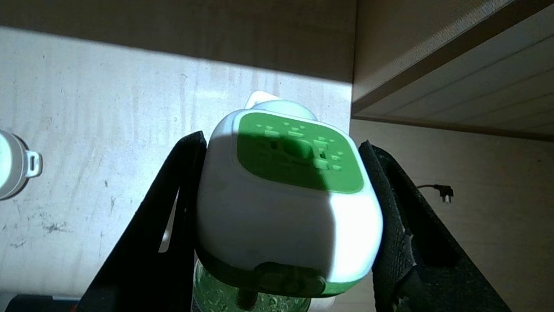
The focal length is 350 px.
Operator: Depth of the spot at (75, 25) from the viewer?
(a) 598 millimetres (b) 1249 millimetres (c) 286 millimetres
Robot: (c) 286 millimetres
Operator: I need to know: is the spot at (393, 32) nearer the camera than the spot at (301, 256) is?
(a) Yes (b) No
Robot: (b) No
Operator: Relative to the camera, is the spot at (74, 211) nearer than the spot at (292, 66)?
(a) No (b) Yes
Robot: (b) Yes
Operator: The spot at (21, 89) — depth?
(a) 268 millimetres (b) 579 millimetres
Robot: (a) 268 millimetres
